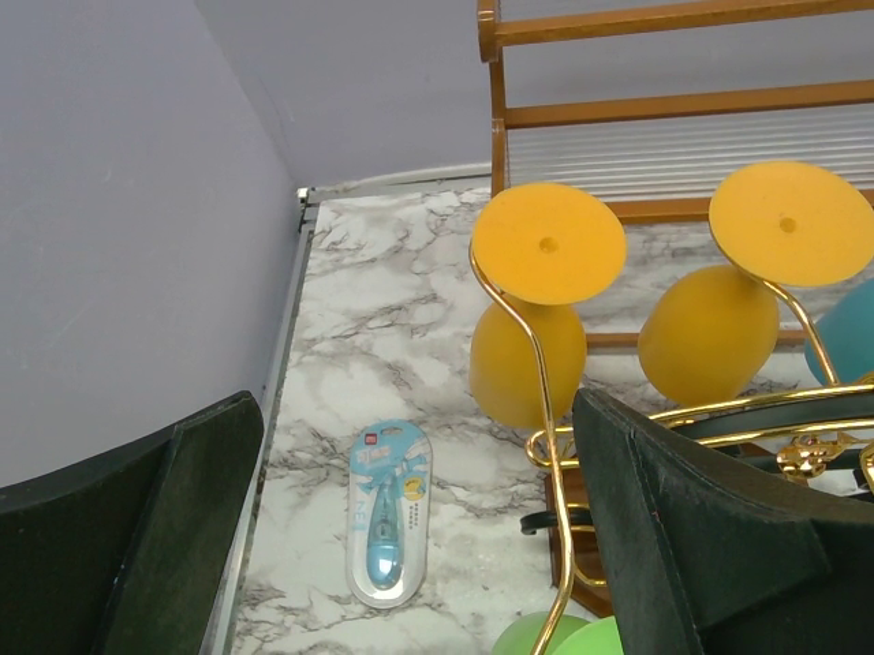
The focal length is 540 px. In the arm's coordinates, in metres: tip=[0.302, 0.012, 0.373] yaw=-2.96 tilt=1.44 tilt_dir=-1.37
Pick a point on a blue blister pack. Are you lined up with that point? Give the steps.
Blue blister pack: pixel (389, 512)
Where the gripper would land if it went straight down: (494, 581)
Gap right in the image ≈ -0.091 m
Gap up in the image ≈ 0.060 m
Image right, in the arm's axes = (cos(yaw), sin(yaw)) = (cos(-2.96), sin(-2.96)) = (-0.984, -0.181)
Image up, in the arm's axes = (-sin(yaw), cos(yaw)) = (0.181, -0.984)
Move = gap right × image right + gap up × image up = -0.091 × (-0.984, -0.181) + 0.060 × (0.181, -0.984) = (0.100, -0.043) m
Goal = tip + move = (0.302, 0.012) + (0.100, -0.043) = (0.402, -0.031) m
Distance to move = √(0.100² + (-0.043)²) = 0.109 m
Lined up (within 0.02 m)? 0.109 ≥ 0.02, so no
